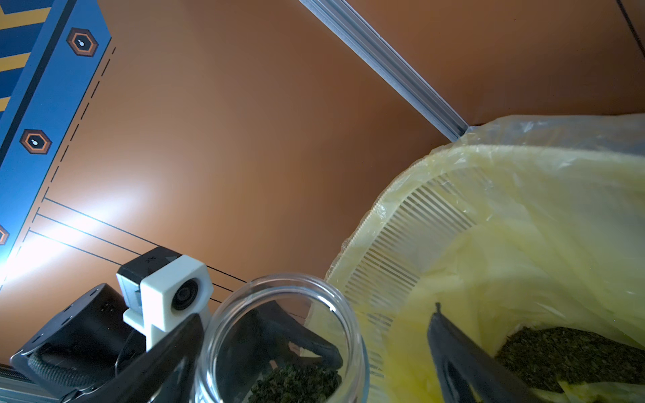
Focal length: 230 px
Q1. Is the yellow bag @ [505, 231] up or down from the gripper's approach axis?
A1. Down

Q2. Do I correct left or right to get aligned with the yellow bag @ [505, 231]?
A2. Right

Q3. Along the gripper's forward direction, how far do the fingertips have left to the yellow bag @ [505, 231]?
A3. 11.1 cm

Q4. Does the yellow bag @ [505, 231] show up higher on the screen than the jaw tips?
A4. Yes

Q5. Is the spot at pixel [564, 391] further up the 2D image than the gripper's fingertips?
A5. No

